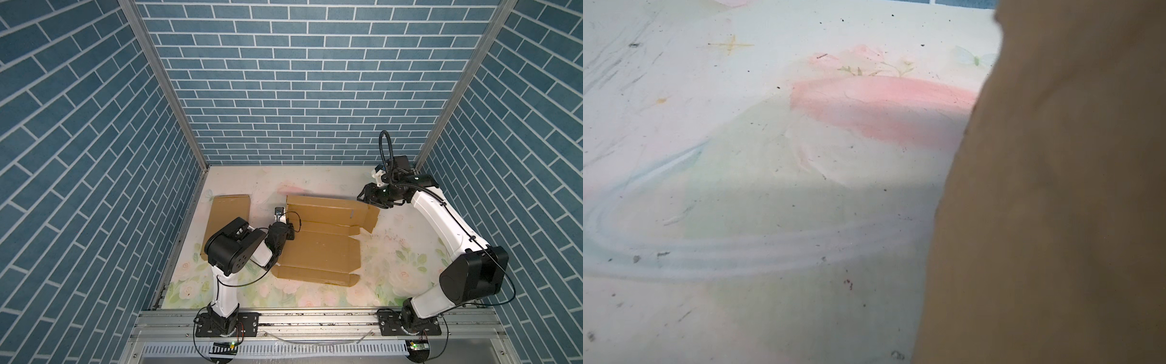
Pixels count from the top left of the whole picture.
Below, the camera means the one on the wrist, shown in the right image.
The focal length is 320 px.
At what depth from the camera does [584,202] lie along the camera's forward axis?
6.54 inches

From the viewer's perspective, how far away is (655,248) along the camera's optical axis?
0.15 metres

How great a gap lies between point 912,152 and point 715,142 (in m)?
0.11

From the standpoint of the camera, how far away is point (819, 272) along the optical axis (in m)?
0.14

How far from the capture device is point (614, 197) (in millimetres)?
168

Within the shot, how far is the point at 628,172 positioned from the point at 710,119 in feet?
0.16

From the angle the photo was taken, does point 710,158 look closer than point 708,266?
No

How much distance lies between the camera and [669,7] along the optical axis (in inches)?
12.14

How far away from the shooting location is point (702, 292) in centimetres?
13.6

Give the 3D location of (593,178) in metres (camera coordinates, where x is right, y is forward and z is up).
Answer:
(-0.133, 0.176, 0.001)

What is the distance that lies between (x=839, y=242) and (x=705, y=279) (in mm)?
54

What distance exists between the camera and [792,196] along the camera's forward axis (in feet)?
0.56

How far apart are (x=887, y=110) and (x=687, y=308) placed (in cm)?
15.2

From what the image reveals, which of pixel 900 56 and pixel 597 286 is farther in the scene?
pixel 900 56

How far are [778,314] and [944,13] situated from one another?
328mm

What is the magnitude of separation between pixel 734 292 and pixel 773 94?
0.446 ft

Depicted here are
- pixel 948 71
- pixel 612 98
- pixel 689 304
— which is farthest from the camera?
pixel 948 71

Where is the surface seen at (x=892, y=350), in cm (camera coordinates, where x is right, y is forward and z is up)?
(0.8, 11.8, -6.0)

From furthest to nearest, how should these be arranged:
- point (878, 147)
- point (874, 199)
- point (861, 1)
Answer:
point (861, 1) > point (878, 147) > point (874, 199)

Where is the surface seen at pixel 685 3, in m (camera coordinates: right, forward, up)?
(-0.160, 0.316, 0.143)

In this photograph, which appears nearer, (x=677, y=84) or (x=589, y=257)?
(x=589, y=257)

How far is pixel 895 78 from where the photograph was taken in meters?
0.25

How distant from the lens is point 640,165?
18.2 cm
